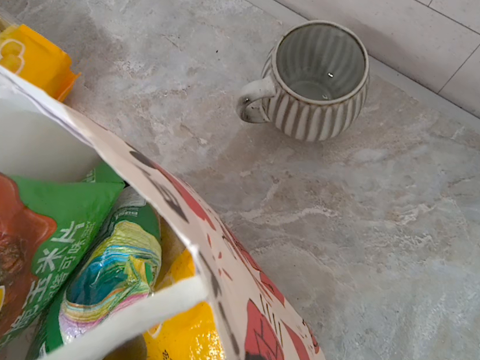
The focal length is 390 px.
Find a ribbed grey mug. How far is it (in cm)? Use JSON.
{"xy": [314, 77], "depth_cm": 40.5}
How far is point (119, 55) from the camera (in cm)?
43.7
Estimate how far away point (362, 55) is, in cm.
34.9
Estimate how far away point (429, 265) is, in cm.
36.5
